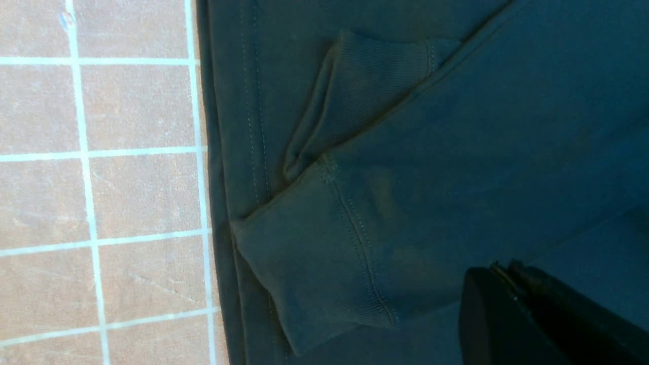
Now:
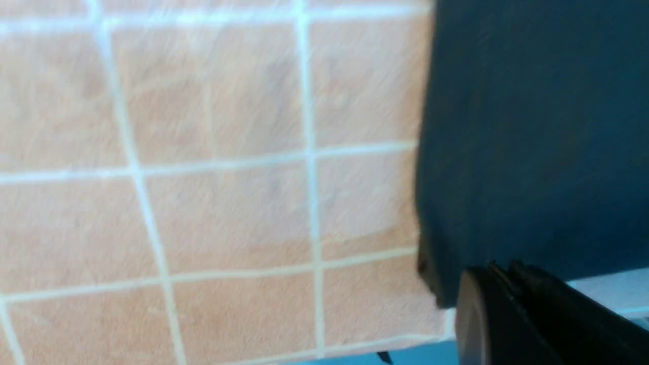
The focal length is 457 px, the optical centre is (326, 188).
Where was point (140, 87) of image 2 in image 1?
out of view
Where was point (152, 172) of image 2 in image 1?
out of view
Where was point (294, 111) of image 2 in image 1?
out of view
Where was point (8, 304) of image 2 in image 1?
out of view
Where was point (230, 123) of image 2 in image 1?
out of view
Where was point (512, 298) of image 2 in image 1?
on the gripper
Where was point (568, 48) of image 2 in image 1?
out of view
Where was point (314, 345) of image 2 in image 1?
out of view
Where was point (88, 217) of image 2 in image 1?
out of view
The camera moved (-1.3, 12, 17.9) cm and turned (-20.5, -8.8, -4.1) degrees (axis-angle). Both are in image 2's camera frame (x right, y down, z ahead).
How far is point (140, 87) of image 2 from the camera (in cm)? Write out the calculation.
Match in image 1: out of view, so can't triangulate
Estimated depth: about 11.9 cm
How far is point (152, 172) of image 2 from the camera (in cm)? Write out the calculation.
Match in image 1: out of view, so can't triangulate
Estimated depth: about 13.0 cm
